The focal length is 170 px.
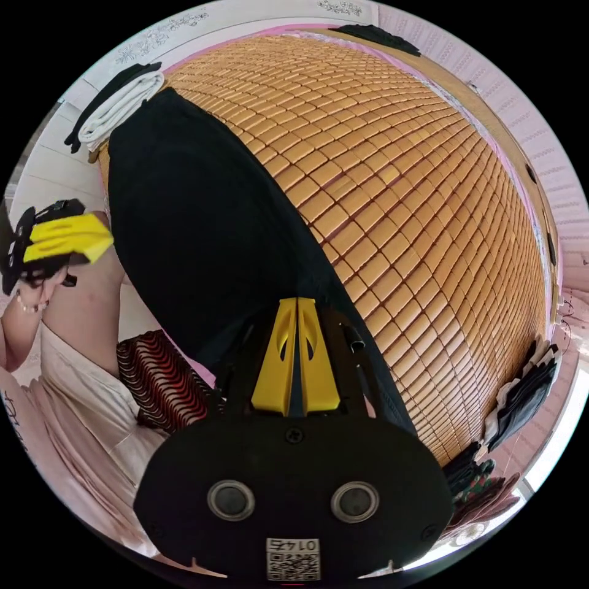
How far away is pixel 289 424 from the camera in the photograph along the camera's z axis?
4.8cm

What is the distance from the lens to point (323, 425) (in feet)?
0.154

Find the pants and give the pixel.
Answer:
(208,233)
